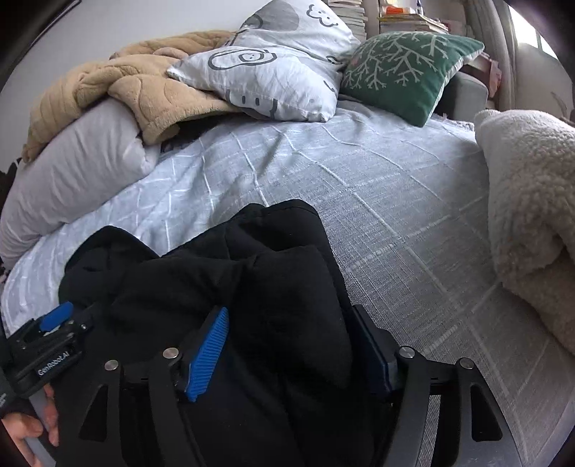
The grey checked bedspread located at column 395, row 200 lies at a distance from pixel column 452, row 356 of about 14 cm.
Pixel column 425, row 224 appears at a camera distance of 16 cm.
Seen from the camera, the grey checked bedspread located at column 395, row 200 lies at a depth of 18 cm.
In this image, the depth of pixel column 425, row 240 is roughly 15 cm.
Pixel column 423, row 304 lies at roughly 12 cm from the camera.
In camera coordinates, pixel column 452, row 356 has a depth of 10 cm.
